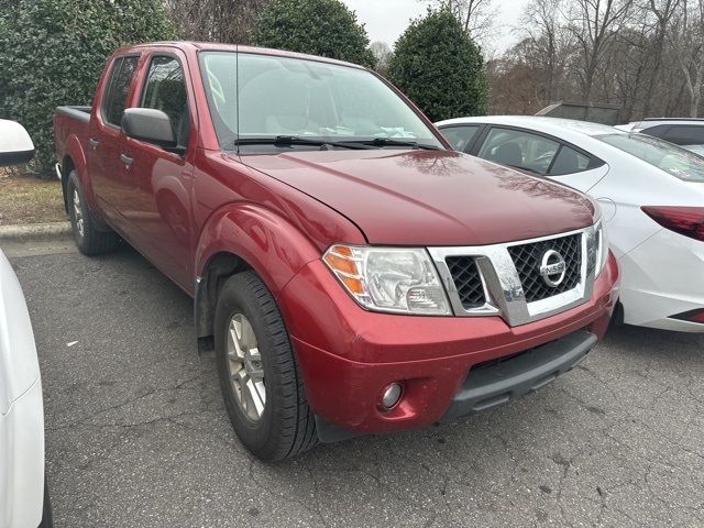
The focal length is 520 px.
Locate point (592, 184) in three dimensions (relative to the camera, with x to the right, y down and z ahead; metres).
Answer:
(1.68, -0.56, 3.62)

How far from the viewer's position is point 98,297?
12.7 ft

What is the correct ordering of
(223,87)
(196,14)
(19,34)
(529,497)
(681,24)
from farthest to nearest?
(681,24) > (196,14) > (19,34) > (223,87) > (529,497)

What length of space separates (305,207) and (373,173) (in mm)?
479

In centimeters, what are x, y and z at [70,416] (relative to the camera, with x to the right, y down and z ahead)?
(-135, 73, 248)

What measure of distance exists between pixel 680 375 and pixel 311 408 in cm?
259

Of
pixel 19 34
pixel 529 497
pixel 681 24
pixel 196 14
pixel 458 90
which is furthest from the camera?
pixel 681 24

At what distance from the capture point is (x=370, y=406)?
1.74 metres

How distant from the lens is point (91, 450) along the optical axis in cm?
226

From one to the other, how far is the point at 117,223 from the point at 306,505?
2.60m

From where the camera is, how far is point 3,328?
140 centimetres

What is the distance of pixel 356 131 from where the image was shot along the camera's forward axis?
294 cm

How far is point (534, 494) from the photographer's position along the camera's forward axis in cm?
216

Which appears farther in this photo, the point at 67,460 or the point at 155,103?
the point at 155,103

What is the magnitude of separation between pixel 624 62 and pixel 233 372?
38.7m

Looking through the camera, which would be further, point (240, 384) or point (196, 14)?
point (196, 14)

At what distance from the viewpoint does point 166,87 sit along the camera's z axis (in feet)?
10.0

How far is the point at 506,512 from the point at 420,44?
26.7ft

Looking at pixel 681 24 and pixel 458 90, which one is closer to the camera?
pixel 458 90

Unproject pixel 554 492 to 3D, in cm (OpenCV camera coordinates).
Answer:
(85, 96, 218)

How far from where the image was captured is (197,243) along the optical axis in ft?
8.38

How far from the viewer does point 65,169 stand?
4.89 meters

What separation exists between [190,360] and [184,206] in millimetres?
959
